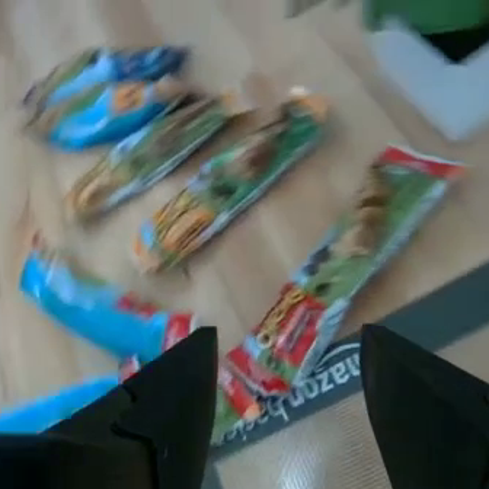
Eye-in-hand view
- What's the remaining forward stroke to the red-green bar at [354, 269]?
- 3.9 inches
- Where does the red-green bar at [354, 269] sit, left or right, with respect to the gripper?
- right
